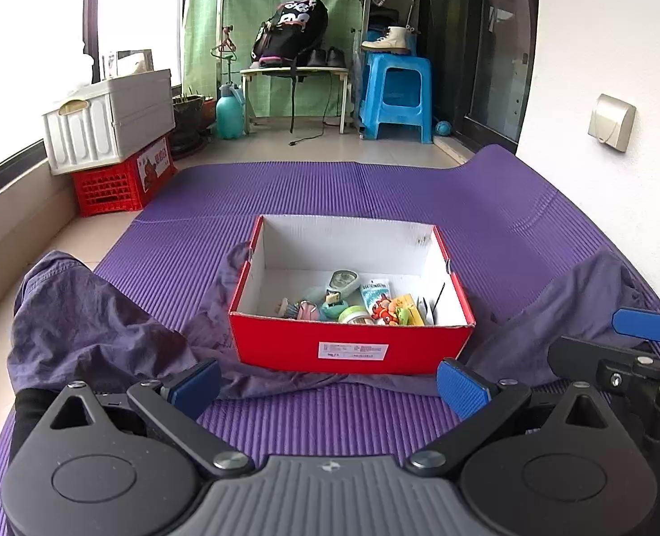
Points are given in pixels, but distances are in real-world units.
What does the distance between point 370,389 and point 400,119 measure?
4.474 feet

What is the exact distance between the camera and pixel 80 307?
0.334 metres

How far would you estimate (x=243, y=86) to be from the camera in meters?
1.431

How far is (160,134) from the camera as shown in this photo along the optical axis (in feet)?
3.037

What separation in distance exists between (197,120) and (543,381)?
1.428m

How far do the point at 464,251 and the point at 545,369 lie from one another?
0.346 m

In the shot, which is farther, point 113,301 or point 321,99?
point 321,99

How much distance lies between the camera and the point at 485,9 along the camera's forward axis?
1.080 metres

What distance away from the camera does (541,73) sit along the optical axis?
0.684 meters

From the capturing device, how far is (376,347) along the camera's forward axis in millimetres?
374

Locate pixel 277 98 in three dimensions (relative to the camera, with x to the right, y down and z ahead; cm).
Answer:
(-29.3, -94.5, 169.8)

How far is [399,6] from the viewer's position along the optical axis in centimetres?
160.5

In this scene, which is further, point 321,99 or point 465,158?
point 321,99

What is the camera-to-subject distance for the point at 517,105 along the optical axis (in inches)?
50.87

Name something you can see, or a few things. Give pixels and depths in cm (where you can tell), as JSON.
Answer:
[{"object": "red crate", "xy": [118, 179], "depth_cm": 77.7}, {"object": "purple mat", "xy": [356, 197], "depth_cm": 87.7}, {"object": "round green-lidded jar", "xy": [354, 315]}, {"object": "tape-measure-like case", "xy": [343, 280], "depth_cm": 51.5}, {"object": "red cardboard box", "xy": [351, 348], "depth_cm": 37.4}, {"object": "blue-white packet", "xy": [376, 292]}]

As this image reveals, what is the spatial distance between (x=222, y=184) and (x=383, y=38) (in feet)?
3.318

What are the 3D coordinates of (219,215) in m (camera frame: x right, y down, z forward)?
(-0.266, -0.127, 0.774)

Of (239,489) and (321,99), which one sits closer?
(239,489)
